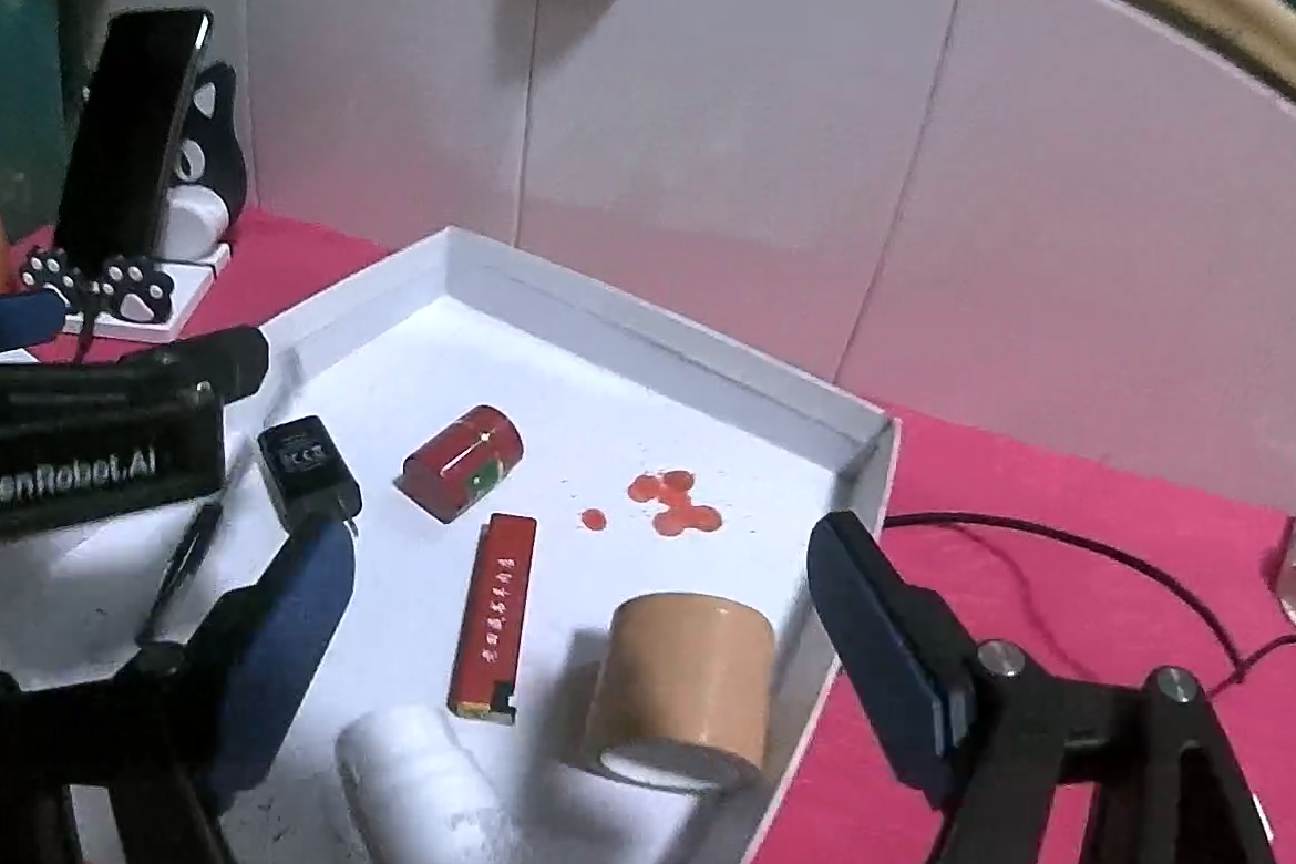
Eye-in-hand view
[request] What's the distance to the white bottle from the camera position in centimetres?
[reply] 13.4cm
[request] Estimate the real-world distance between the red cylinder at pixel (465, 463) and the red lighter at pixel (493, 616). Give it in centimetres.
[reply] 6.0cm
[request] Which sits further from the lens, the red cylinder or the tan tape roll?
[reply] the red cylinder
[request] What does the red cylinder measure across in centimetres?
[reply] 3.0cm
